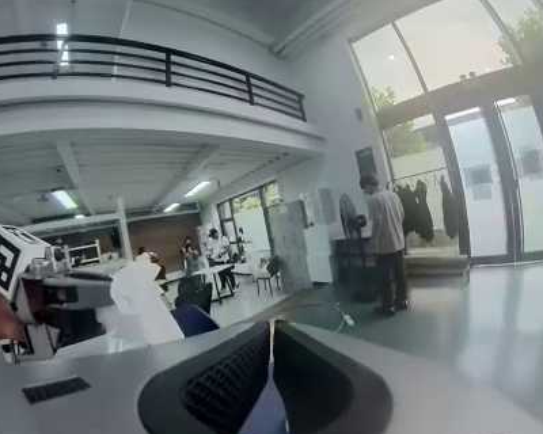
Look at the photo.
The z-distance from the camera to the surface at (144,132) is 1805 mm.
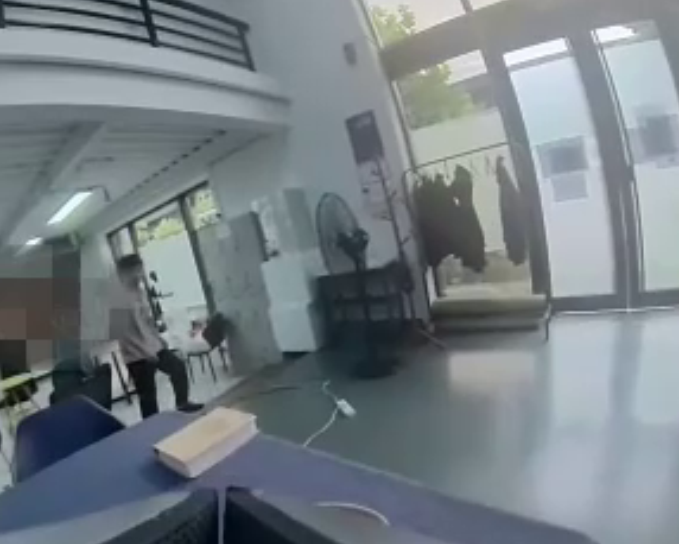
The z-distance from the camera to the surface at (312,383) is 2942 mm.
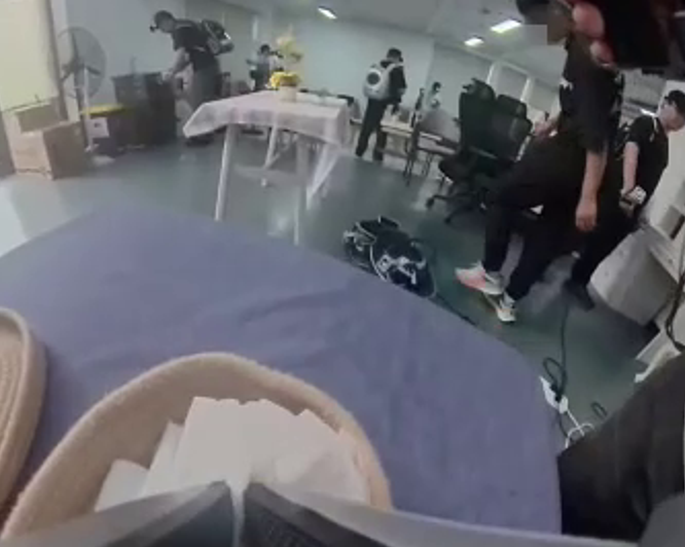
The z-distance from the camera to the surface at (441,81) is 4738 mm.
